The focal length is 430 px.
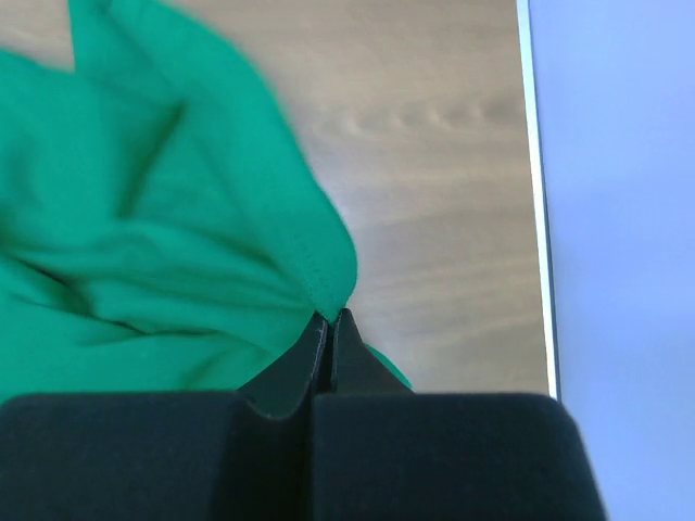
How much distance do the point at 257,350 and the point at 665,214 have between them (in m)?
0.23

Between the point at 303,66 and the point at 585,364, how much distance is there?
25.2 centimetres

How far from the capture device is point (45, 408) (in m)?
0.03

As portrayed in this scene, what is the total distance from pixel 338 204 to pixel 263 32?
10.2 cm

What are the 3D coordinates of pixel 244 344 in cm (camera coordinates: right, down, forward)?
(-5.5, 4.2, 22.0)

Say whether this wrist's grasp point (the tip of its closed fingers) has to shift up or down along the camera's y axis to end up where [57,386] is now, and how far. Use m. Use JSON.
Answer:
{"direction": "down", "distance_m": 0.040}

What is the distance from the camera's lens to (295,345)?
10.9 centimetres

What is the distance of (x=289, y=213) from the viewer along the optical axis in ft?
0.69

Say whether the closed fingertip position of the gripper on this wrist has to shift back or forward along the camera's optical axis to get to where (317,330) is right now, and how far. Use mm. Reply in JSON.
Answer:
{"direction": "back", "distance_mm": 27}

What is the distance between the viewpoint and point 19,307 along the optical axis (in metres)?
0.20

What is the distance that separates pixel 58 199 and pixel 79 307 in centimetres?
5.3

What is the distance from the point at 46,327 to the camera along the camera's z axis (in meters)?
0.20

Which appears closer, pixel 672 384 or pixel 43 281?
pixel 43 281

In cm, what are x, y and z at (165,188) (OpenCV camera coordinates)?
(-9.3, -3.8, 21.4)

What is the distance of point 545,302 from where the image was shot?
26.8 centimetres

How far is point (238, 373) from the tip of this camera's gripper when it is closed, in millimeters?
94

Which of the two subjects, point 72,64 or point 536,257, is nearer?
point 72,64

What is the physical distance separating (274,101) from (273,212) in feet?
0.21

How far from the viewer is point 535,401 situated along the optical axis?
0.03 m

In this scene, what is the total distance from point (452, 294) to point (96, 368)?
195mm

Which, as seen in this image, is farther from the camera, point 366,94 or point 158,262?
point 366,94

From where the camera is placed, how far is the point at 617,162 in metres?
0.25

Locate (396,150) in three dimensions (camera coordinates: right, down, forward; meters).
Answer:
(0.027, -0.065, 0.247)

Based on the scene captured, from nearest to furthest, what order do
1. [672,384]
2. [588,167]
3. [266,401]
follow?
[266,401], [672,384], [588,167]

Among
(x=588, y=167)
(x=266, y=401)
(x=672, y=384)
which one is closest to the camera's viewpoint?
(x=266, y=401)

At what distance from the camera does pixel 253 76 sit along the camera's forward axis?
0.22 metres

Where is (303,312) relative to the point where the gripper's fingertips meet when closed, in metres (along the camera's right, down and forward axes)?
(-0.018, 0.006, 0.070)
